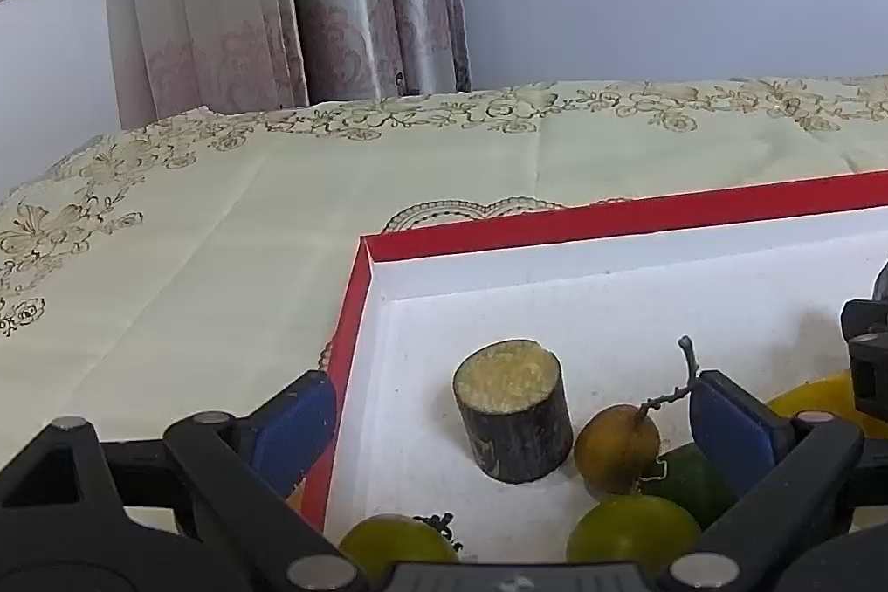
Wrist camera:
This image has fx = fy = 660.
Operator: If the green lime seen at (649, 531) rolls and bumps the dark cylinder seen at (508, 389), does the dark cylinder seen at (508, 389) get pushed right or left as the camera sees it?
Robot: left
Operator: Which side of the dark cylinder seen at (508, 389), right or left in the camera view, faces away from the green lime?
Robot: left
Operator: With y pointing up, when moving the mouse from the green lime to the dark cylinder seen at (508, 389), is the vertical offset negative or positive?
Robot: positive
